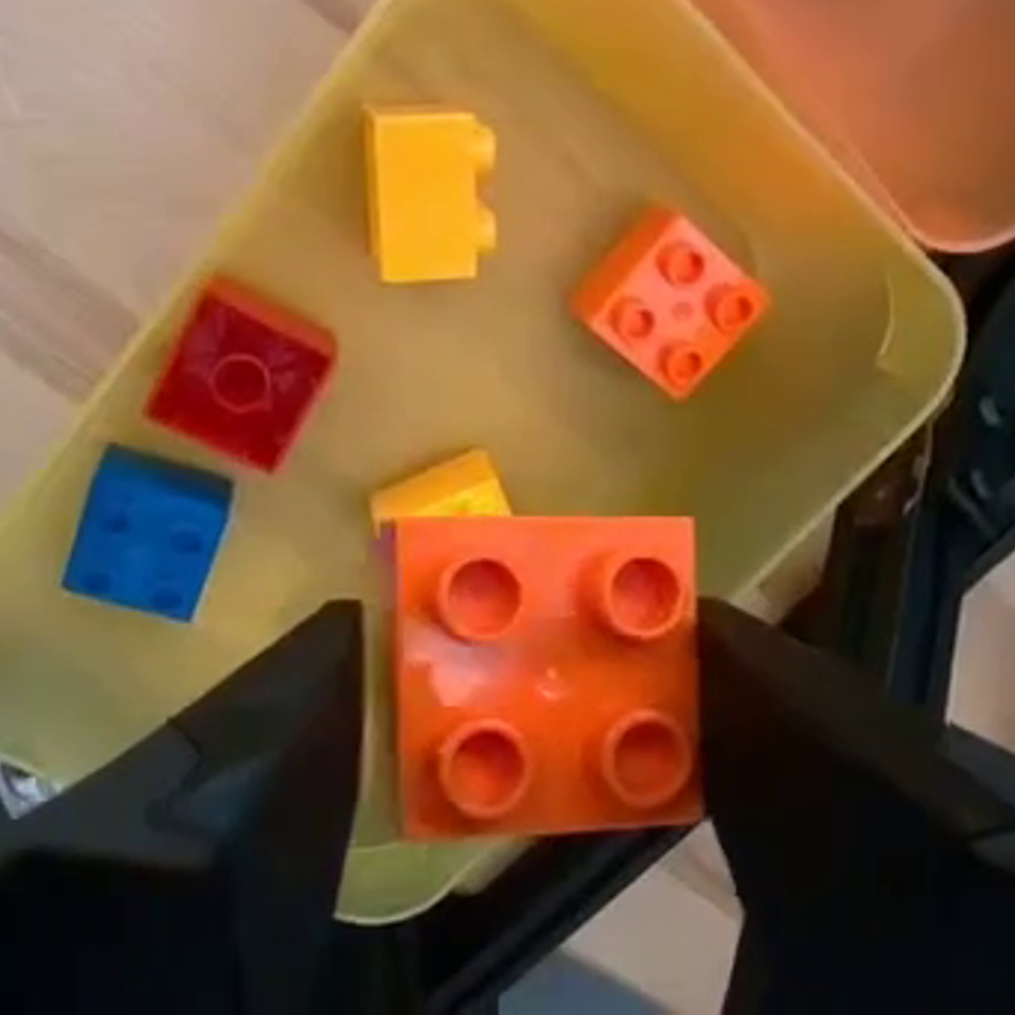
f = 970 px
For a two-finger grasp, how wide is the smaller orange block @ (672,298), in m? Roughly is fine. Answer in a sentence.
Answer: The true width of the smaller orange block @ (672,298) is 0.03 metres.
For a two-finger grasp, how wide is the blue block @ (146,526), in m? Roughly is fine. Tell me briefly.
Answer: The true width of the blue block @ (146,526) is 0.03 metres.
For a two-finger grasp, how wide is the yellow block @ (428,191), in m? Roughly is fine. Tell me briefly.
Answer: The true width of the yellow block @ (428,191) is 0.02 metres.
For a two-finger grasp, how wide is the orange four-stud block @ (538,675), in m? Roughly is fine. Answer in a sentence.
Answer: The true width of the orange four-stud block @ (538,675) is 0.03 metres.
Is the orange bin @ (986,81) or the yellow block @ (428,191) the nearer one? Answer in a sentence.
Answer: Between the orange bin @ (986,81) and the yellow block @ (428,191), the lens is nearest to the yellow block.
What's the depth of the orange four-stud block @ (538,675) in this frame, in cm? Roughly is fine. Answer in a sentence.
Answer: The orange four-stud block @ (538,675) lies at roughly 10 centimetres from the camera.
